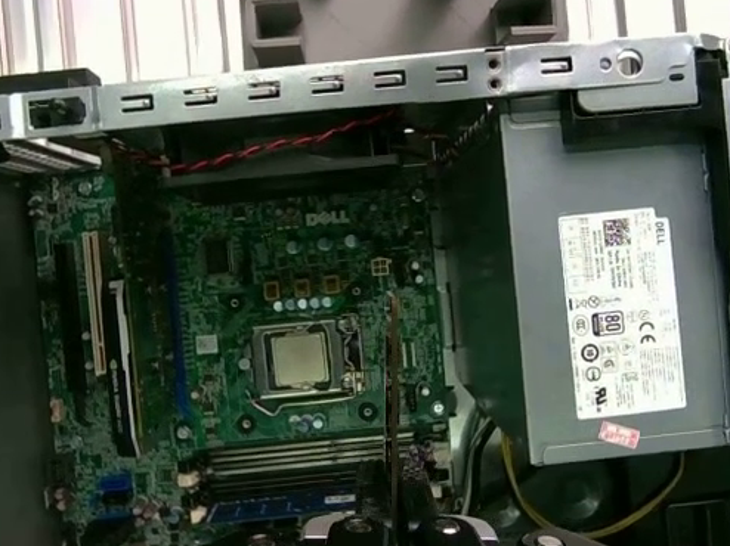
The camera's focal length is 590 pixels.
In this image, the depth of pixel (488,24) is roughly 0.365 metres.
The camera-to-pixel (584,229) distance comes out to 0.222 metres.
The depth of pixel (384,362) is 0.364 metres.
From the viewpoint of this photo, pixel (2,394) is 0.312 metres away.
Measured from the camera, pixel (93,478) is 0.359 metres away.
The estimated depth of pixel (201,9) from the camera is 0.363 metres.
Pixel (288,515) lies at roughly 0.340 metres from the camera.
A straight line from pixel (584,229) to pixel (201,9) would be 0.279 metres long.
